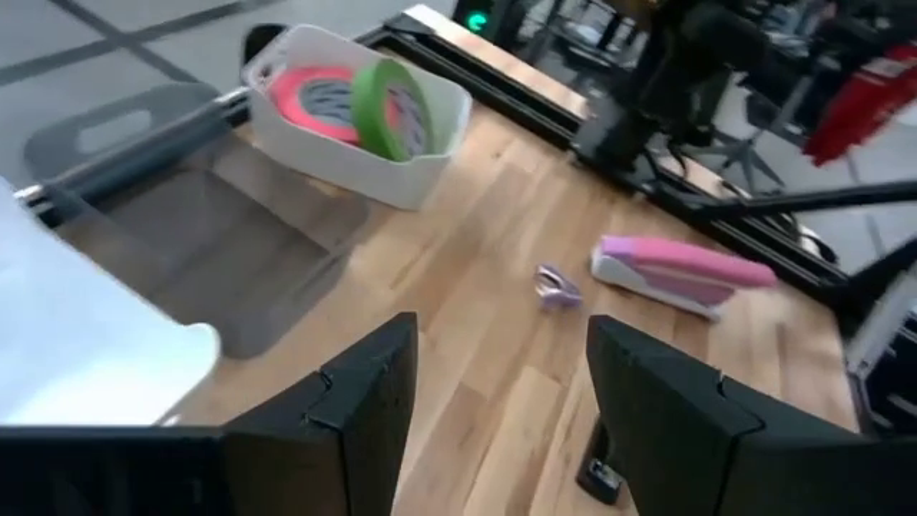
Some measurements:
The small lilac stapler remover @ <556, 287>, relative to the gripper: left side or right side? right
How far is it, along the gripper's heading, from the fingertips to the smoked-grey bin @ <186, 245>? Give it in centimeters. approximately 25.6 cm
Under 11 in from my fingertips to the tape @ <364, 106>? no
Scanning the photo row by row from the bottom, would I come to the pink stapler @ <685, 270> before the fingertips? no
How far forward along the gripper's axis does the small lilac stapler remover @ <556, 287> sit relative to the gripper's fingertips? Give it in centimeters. approximately 33.8 cm
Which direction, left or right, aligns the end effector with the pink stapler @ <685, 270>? right
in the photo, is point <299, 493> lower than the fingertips yes
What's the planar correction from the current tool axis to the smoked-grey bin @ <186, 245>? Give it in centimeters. 23.3 cm to the left, 5.9 cm down
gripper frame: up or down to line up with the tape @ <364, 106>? up
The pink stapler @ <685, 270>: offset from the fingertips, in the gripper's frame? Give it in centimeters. 22.3 cm to the right, 11.8 cm down, 35.8 cm forward
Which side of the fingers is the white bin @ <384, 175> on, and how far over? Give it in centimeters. 8.5 cm to the left
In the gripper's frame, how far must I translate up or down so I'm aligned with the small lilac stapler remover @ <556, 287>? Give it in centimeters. 12.9 cm down
